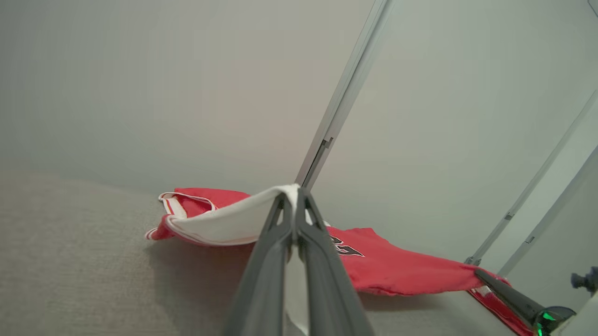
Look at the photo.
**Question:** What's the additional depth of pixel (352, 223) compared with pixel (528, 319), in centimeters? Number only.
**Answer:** 54.5

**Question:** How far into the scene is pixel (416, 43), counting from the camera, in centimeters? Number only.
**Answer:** 58.2

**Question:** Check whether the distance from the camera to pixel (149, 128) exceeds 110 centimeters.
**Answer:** nope

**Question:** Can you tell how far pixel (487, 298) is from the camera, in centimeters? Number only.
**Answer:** 39.2

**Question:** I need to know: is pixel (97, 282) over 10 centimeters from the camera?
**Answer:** yep

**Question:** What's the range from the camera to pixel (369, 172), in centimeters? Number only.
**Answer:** 71.8

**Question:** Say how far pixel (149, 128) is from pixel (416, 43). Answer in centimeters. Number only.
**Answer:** 66.9

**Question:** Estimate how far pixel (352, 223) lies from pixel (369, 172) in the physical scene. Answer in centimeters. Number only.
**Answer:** 19.3

